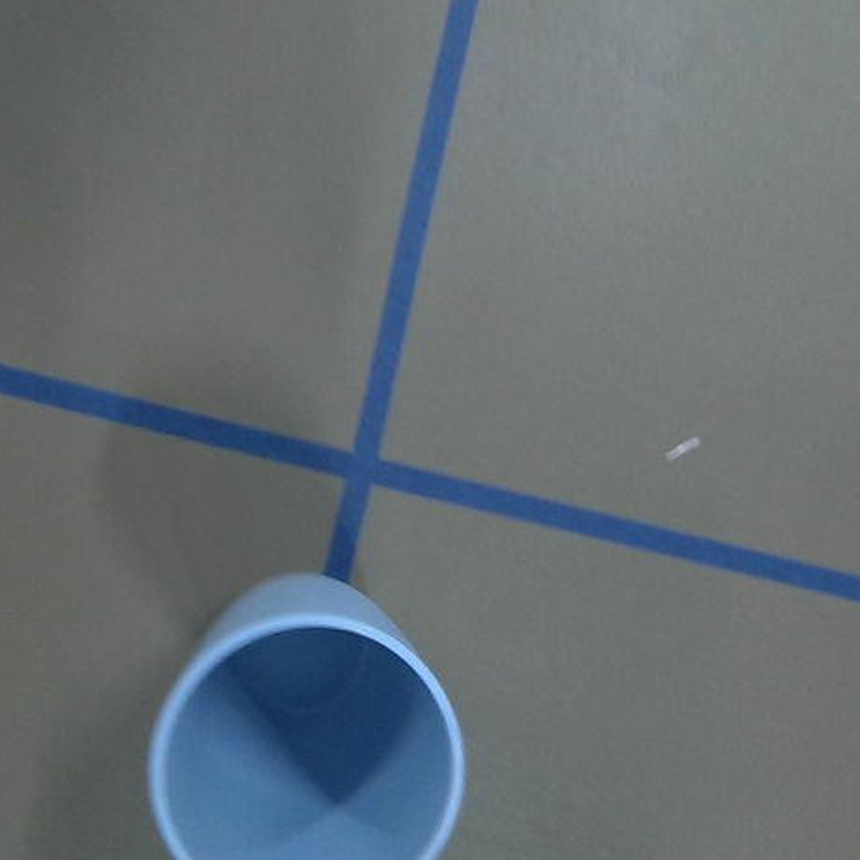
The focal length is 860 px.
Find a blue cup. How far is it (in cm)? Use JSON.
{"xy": [305, 743], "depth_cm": 30.2}
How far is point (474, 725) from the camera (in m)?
0.33
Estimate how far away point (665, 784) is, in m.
0.34
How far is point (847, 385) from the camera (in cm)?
34.4
